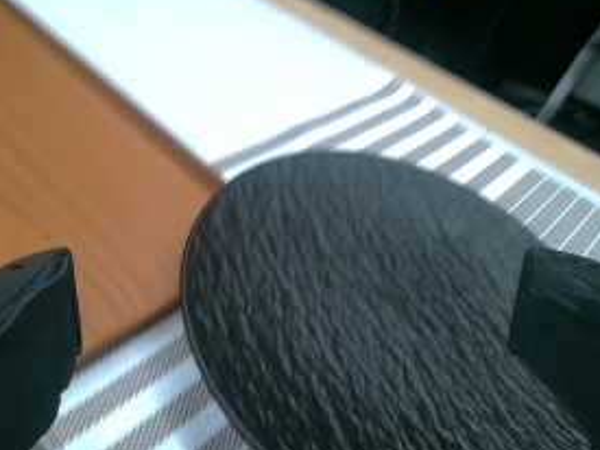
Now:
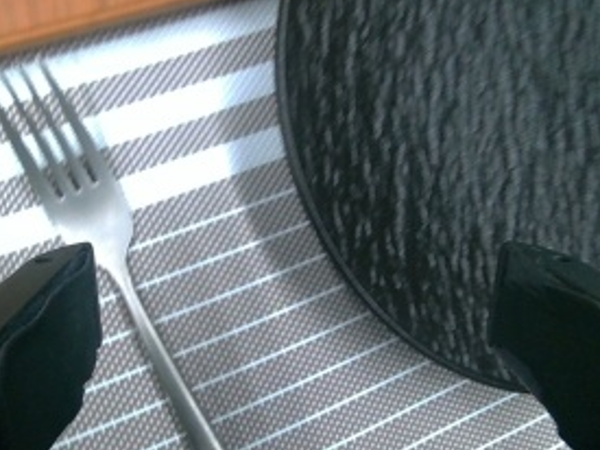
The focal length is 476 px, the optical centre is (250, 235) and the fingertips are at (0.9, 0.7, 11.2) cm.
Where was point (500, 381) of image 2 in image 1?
out of view
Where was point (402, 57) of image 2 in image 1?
[283, 316]
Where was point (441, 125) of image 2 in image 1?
[334, 350]
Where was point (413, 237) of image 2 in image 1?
[355, 441]
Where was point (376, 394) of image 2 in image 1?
out of view
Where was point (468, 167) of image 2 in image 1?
[370, 372]
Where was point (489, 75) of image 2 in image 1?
[350, 305]
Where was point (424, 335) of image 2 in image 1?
out of view
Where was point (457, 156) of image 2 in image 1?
[358, 367]
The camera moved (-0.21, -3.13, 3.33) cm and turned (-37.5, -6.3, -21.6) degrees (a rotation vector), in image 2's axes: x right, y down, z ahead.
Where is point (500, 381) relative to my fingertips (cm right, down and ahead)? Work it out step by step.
In image 1: out of view, so can't triangulate
Depth by eye ≈ 15.6 cm
Right of the camera = (x − centre x) × depth ÷ focal length = (500 − 250) × 15.6 ÷ 476 = 8.2 cm
Down from the camera = (y − centre y) × depth ÷ focal length = (381 − 235) × 15.6 ÷ 476 = 4.8 cm
From the fingertips = (right, down, depth) − fingertips = (8.2, 4.8, 15.6) − (0.9, 0.7, 11.2) = (7.3, 4.1, 4.4) cm
If I closed now, would that point be between the fingertips? no
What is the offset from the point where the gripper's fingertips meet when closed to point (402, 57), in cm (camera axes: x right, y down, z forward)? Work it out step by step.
In image 1: (283, 316)
Lens distortion: small
With the camera's turn undone = (283, 316) rotated by (37.5, 6.3, 21.6) degrees = (372, 10)
Shift in y = 10 − 57 = -47 px
Pixels from centre = 10 − 235 = -225 px
Depth = (focal length × move down − pixels from centre × move ahead) ÷ shift = (476 × (-3.13) − (-225) × 3.33) ÷ (-47) = (-1489.88 − (-749.25)) ÷ (-47) = -740.63 ÷ (-47) = 15.8 cm
Right of the camera = (x − centre x) × depth ÷ focal length = (402 − 250) × 15.8 ÷ 476 = 5.0 cm
Down from the camera = (y − centre y) × depth ÷ focal length = (57 − 235) × 15.8 ÷ 476 = -5.9 cm
From the fingertips = (right, down, depth) − fingertips = (5.0, -5.9, 15.8) − (0.9, 0.7, 11.2) = (4.1, -6.6, 4.6) cm
If I closed now, would that point be between the fingertips? no
